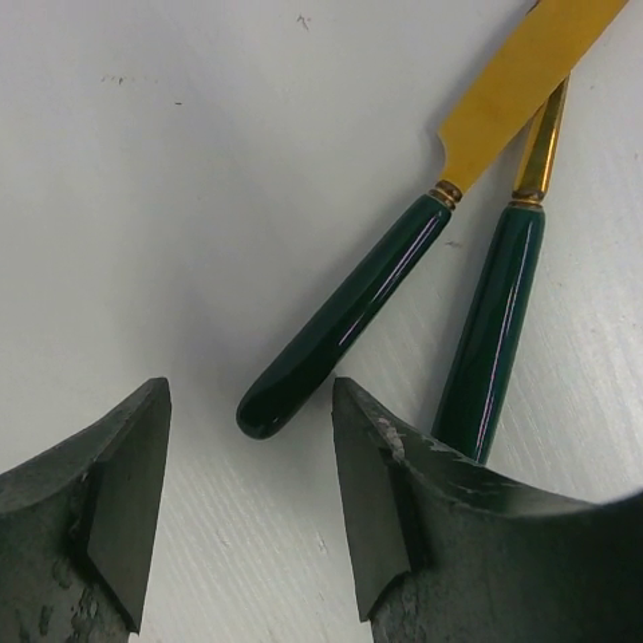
Prompt: how far do the fingers have to go forward to get to the knife at (557, 32)
(in meters)
Response: 0.040 meters.

Prompt: On which side, left or right, of the fingers is the knife at (557, 32)?
Response: Right.

